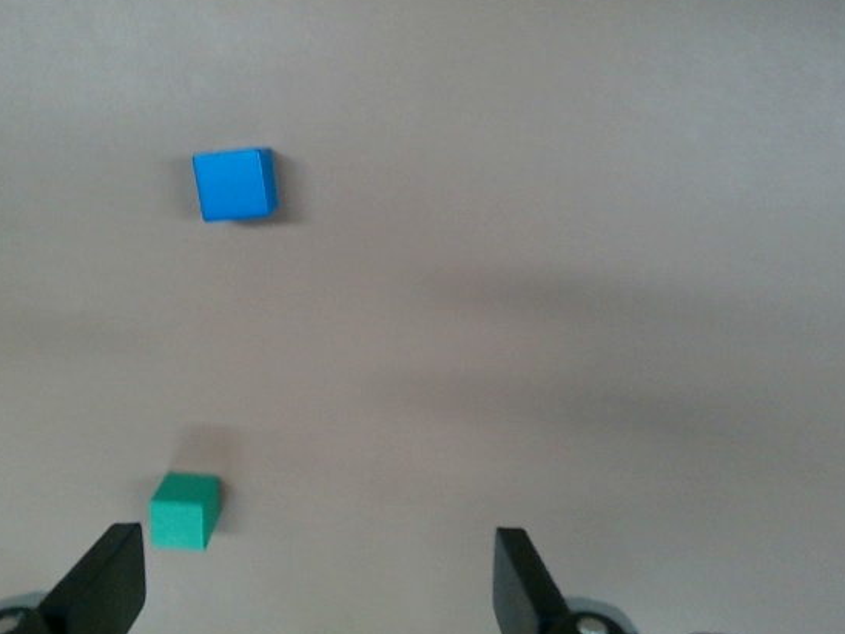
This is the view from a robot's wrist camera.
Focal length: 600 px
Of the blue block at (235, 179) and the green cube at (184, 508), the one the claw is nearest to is the blue block.
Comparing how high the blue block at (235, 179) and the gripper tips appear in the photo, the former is higher.
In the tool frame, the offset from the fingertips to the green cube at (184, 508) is 5.7 inches to the left, 5.6 inches down and 13.7 inches forward.
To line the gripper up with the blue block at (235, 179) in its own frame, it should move 3.2 inches to the left and 5.2 inches up.
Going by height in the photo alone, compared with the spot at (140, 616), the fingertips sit higher.
